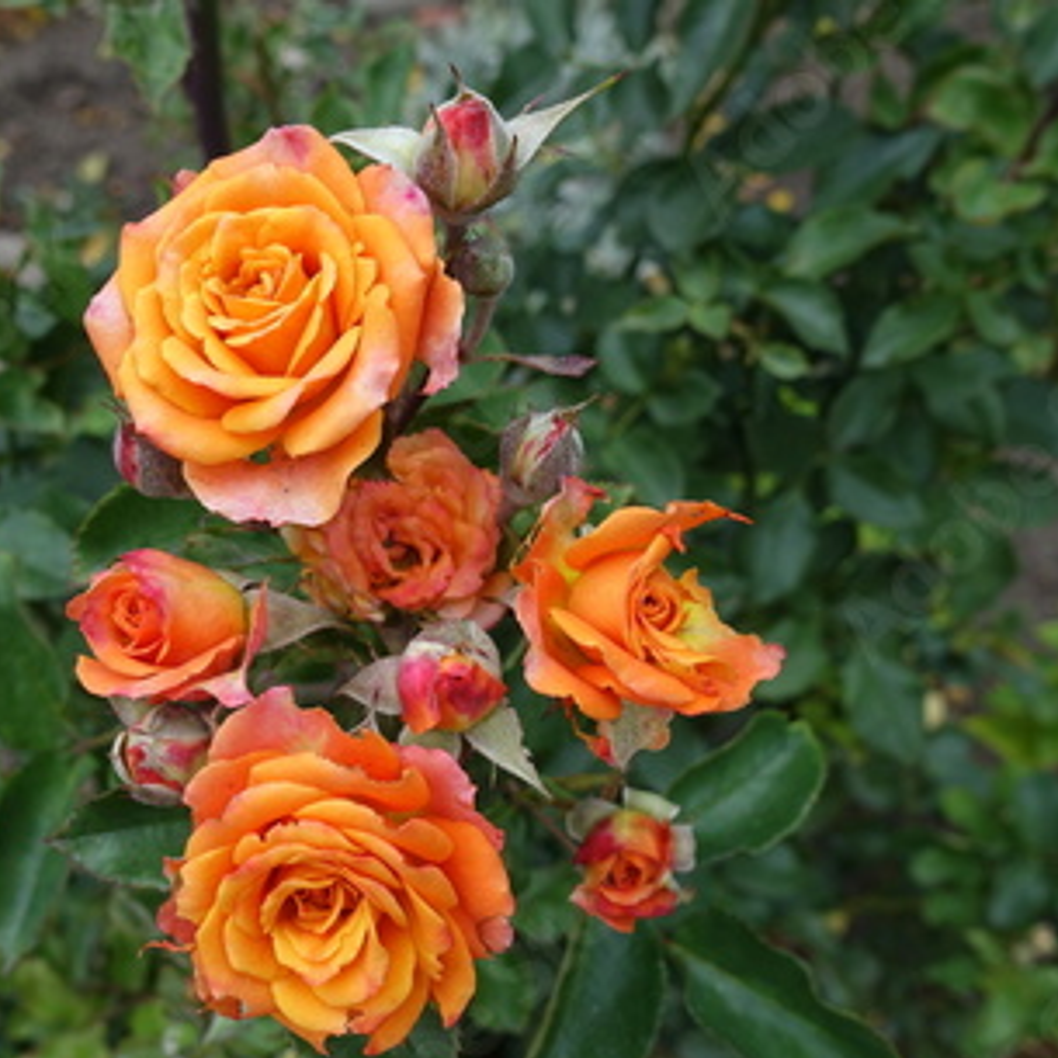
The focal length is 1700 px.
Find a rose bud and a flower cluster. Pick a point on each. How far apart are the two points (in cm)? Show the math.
Rose bud: pixel (629, 858), depth ≈ 38.2 cm
Flower cluster: pixel (379, 577), depth ≈ 36.3 cm
Gap across the image ≈ 8.4 cm
Depth gap = 38.2 - 36.3 = 1.9 cm
Straight-line distance = √(gap across the image² + depth gap²) = √(8.4² + 1.9²) = 8.6 cm
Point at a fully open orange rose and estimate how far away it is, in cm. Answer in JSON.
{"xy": [275, 324], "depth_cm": 32.7}
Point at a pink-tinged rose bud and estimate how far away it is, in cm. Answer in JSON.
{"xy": [168, 633], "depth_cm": 34.5}
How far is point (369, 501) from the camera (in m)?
0.36
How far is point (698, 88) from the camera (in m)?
0.57
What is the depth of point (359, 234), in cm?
33.8
